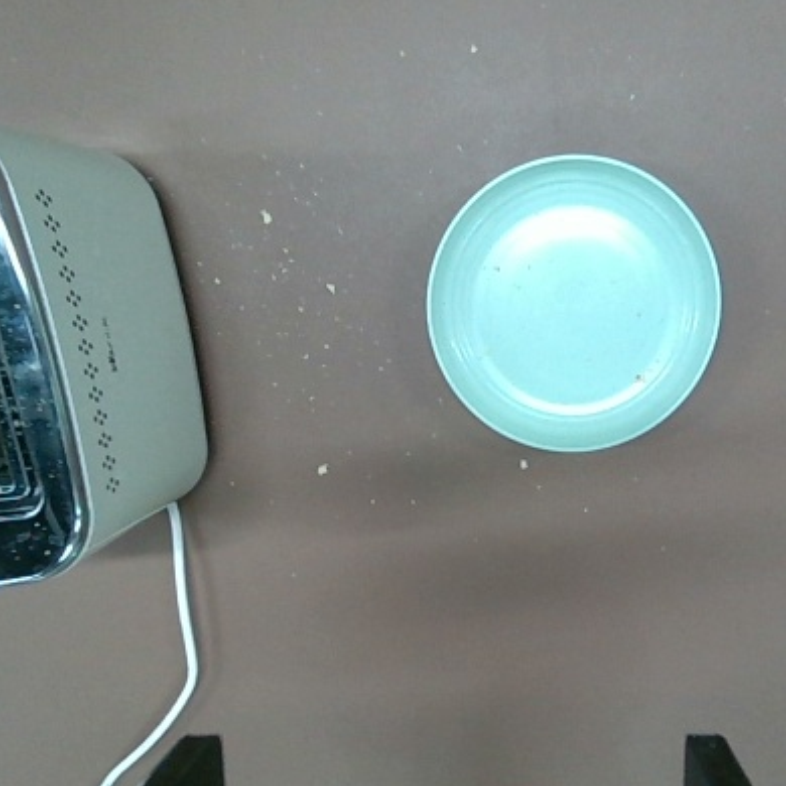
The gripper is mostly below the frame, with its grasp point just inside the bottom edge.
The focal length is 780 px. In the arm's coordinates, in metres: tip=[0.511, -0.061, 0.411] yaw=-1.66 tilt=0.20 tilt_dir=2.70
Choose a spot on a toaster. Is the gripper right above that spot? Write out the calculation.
Toaster: pixel (19, 285)
Going straight down, the gripper lands at: (530, 387)
Error right in the image ≈ -0.246 m
Error up in the image ≈ 0.087 m
Image right, in the arm's axes = (cos(yaw), sin(yaw)) = (cos(-1.66), sin(-1.66)) = (-0.089, -0.996)
Image up, in the arm's axes = (-sin(yaw), cos(yaw)) = (0.996, -0.089)
Move = error right · image right + error up · image up = -0.246 · (-0.089, -0.996) + 0.087 · (0.996, -0.089) = (0.109, 0.237) m
Goal = tip + move = (0.511, -0.061) + (0.109, 0.237) = (0.620, 0.176) m
Distance to move = √(0.109² + 0.237²) = 0.261 m
Lined up (within 0.02 m)? 0.261 ≥ 0.02, so no
